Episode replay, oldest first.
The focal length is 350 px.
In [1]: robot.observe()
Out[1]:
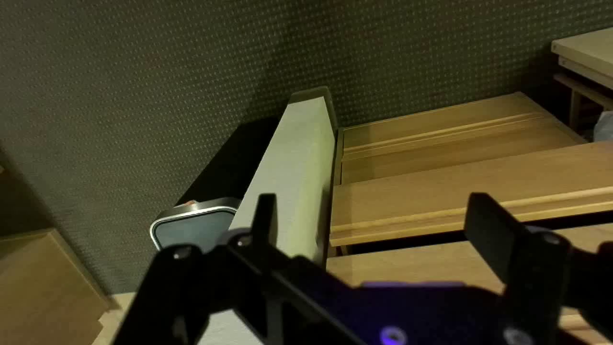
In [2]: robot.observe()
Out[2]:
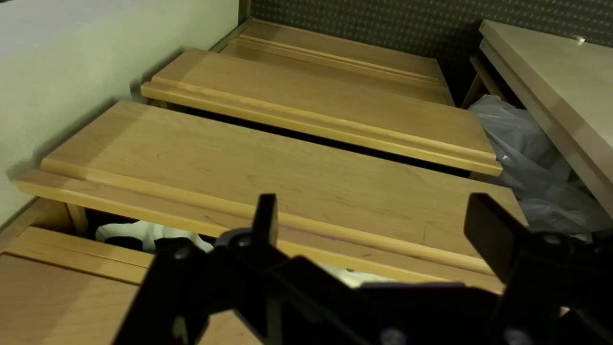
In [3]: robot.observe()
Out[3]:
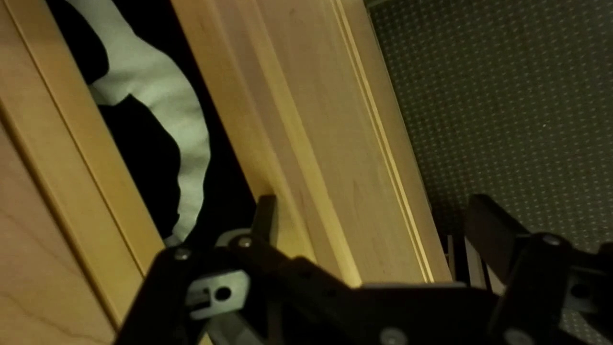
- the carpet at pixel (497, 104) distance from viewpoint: 102.2 centimeters
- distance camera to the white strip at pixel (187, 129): 22.3 centimeters
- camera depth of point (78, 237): 14.8 centimeters
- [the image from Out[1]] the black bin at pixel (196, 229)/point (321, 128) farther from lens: point (321, 128)
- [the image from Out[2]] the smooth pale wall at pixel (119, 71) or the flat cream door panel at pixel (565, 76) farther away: the flat cream door panel
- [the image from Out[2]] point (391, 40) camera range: 121.0 centimeters
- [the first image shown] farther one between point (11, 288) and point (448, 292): point (11, 288)
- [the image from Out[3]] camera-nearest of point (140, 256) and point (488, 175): point (140, 256)
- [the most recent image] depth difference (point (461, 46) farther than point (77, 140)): 84.8 centimeters
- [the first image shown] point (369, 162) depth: 110.0 centimeters
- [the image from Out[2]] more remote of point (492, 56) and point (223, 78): point (492, 56)
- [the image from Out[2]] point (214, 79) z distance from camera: 64.2 centimeters
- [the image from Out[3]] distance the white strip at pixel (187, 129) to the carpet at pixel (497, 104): 103.1 centimeters
